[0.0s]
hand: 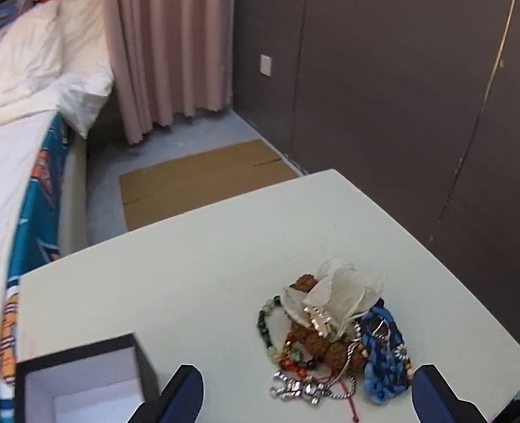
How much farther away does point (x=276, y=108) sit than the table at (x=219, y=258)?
106.1 centimetres
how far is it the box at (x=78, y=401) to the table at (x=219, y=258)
19.3 centimetres
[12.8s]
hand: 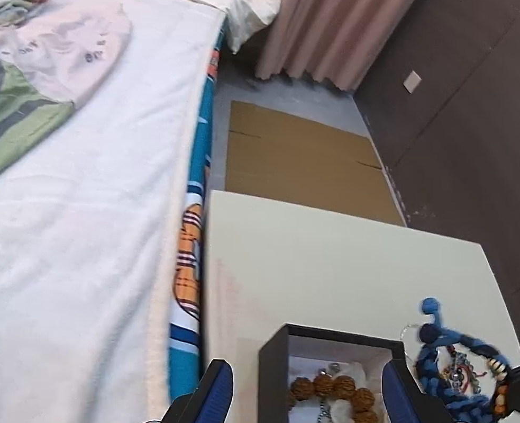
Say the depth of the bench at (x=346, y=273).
33.0 centimetres
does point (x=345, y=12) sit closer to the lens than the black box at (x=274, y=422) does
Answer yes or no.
no
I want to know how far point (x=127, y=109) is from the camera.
39.9 centimetres
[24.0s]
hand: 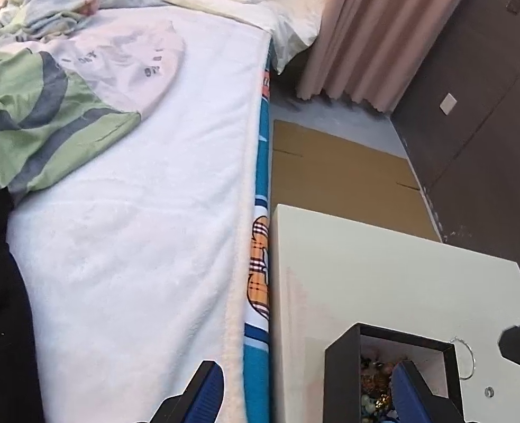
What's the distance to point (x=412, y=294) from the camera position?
33.4 centimetres
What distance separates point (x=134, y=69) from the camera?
50.2 centimetres
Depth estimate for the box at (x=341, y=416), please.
19.1 centimetres
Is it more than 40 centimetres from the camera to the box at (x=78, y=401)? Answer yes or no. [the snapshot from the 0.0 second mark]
no
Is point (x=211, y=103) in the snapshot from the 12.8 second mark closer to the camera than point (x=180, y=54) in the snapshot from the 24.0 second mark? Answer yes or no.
yes
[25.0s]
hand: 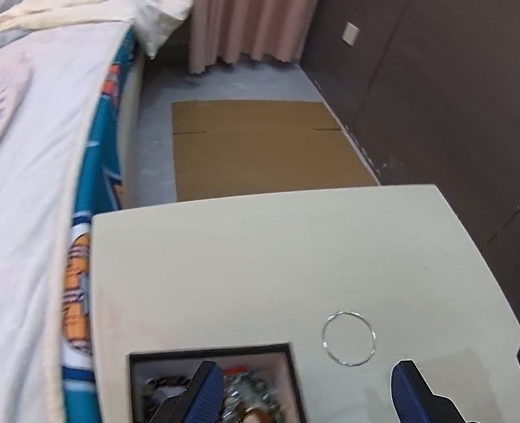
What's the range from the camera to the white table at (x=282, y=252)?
31.0 centimetres
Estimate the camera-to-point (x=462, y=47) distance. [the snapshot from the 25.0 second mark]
69.9 centimetres
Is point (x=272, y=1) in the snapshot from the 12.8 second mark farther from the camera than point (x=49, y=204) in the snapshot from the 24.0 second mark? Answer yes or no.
yes
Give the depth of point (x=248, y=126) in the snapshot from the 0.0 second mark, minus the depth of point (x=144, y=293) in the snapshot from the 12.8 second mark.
145.2 centimetres
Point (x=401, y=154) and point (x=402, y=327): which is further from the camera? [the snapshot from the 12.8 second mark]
point (x=401, y=154)
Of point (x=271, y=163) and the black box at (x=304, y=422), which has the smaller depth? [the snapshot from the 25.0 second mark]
the black box at (x=304, y=422)
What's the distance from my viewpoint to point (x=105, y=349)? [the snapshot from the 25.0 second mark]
22.2 centimetres
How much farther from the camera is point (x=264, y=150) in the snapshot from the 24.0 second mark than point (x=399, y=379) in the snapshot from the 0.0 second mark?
26.2 centimetres
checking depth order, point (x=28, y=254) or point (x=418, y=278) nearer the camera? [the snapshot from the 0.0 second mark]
point (x=418, y=278)
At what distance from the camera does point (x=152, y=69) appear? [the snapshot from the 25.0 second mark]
149.5 centimetres
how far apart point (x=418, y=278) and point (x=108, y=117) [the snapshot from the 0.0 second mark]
163.3 centimetres
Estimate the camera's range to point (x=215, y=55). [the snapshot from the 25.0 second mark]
145.1 centimetres
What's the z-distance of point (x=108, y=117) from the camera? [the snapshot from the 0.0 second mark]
150.3 centimetres
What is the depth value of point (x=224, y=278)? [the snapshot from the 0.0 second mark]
30.6 centimetres
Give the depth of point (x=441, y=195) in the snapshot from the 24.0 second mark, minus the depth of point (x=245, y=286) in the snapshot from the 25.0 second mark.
94.1 centimetres
